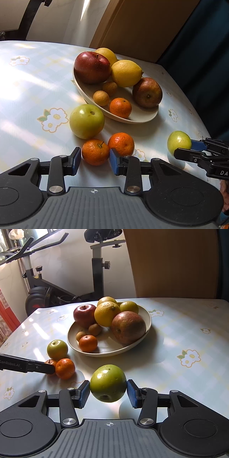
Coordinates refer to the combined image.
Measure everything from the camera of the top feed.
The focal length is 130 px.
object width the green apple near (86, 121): 2 inches
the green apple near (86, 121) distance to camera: 6 inches
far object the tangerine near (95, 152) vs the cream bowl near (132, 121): the cream bowl
